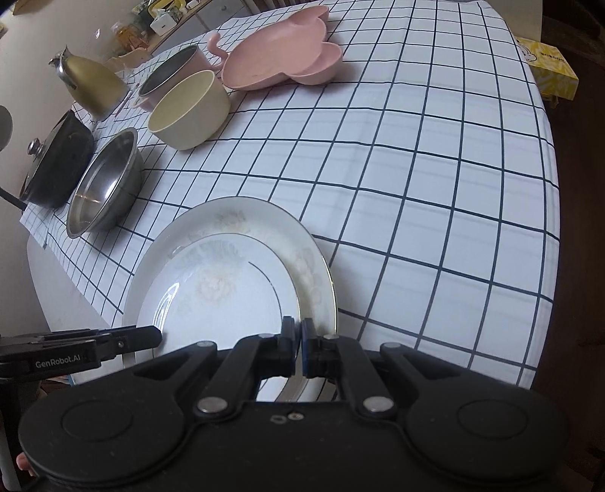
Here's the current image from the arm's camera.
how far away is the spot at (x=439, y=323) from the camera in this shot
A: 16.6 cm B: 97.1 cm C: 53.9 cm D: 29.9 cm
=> A
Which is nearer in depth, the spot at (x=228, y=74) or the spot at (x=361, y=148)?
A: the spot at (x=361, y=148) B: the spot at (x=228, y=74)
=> A
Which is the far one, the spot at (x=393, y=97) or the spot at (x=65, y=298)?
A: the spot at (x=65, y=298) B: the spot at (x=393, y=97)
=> A
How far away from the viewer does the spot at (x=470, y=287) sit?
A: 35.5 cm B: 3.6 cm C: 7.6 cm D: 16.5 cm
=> D
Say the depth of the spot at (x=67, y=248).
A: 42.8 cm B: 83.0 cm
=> A
